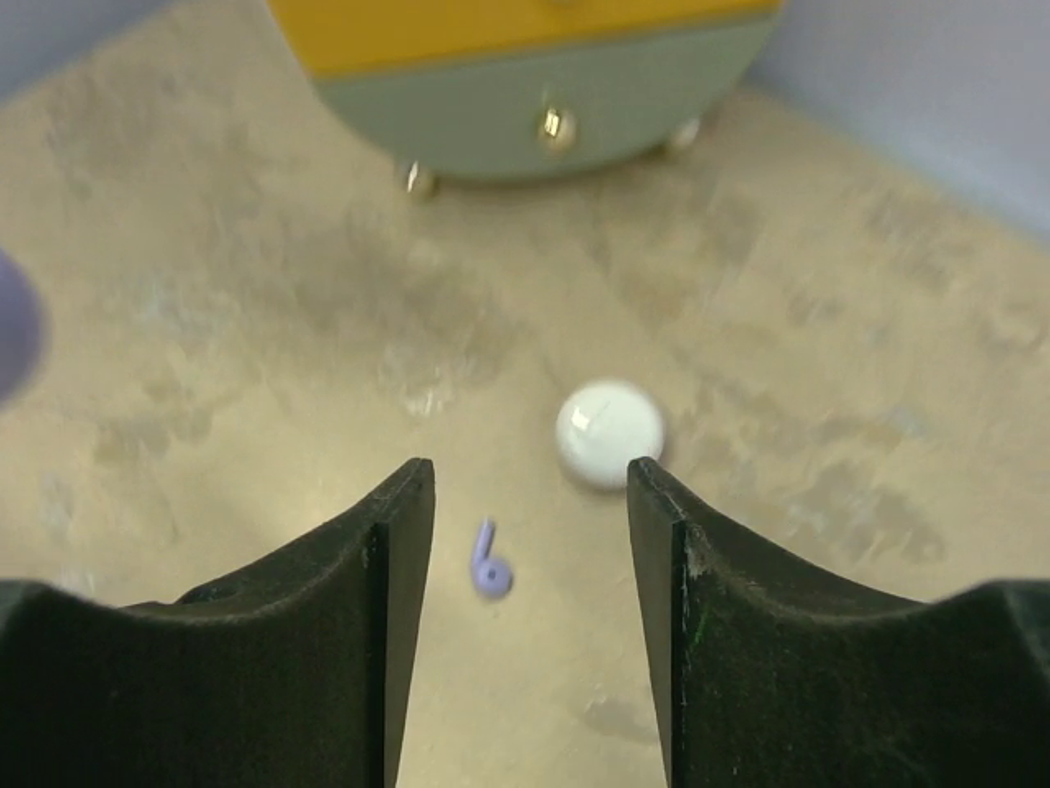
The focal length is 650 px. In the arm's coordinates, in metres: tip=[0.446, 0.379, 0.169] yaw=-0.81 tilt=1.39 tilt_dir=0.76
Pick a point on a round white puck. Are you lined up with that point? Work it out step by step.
Round white puck: pixel (609, 430)
Spot straight below the gripper: (548, 599)
Offset right in the image ≈ 0.029 m
Offset up in the image ≈ 0.069 m
Image right, in the arm's axes = (cos(yaw), sin(yaw)) = (cos(-0.81), sin(-0.81)) = (0.689, -0.724)
Image up, in the arm's axes = (-sin(yaw), cos(yaw)) = (0.724, 0.689)
Move = offset right × image right + offset up × image up = 0.029 × (0.689, -0.724) + 0.069 × (0.724, 0.689) = (0.070, 0.027) m
Goal = tip + move = (0.446, 0.379) + (0.070, 0.027) = (0.516, 0.406) m
Length of the move = √(0.070² + 0.027²) = 0.075 m
Lined up (within 0.02 m)? 0.075 ≥ 0.02, so no
